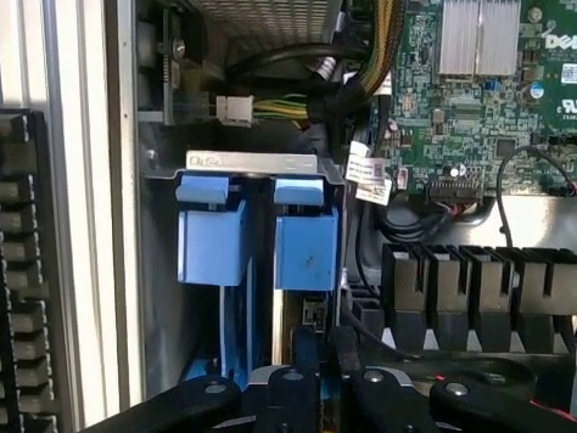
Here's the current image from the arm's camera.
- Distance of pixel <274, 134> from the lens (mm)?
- 233 mm
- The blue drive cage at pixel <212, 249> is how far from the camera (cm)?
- 16.8 cm
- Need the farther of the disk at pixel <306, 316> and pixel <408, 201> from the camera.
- pixel <408, 201>
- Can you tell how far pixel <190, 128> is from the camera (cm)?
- 19.3 cm
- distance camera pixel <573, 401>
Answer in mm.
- 237 mm
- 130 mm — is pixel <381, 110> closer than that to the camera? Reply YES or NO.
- NO
